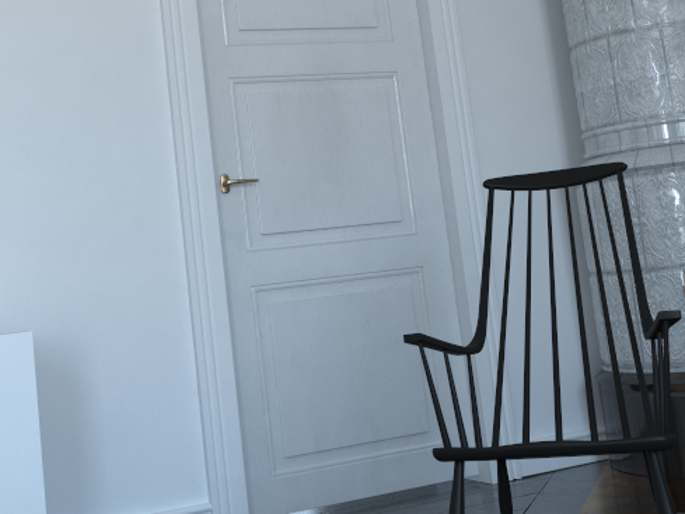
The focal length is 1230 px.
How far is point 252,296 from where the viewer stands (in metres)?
4.23

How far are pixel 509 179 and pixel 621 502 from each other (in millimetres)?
1159

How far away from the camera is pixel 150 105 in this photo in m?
4.03

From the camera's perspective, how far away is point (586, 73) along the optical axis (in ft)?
14.7

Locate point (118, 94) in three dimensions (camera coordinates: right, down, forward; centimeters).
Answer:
(-73, -53, 398)

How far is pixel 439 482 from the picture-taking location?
4.51 meters

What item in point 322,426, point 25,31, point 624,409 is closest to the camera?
point 624,409

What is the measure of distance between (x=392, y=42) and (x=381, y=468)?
1.51 metres

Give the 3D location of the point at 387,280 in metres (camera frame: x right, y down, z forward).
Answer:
(0.16, 0.08, 4.47)

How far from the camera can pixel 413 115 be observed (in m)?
4.56

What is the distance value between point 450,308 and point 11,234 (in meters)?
1.63

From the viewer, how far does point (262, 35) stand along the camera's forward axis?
14.1 ft

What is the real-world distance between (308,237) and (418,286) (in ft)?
1.53

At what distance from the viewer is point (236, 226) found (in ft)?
13.8

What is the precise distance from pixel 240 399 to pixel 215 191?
2.27 feet

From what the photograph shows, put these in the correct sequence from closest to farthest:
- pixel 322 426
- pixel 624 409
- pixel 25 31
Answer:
pixel 624 409
pixel 25 31
pixel 322 426

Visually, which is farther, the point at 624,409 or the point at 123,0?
the point at 123,0

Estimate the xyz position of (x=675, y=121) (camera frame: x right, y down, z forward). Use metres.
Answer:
(1.14, -0.47, 4.27)

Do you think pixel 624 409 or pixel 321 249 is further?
pixel 321 249

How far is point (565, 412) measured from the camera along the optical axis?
185 inches

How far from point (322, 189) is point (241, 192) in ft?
1.01

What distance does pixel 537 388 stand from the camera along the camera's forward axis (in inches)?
184

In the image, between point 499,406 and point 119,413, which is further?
point 119,413
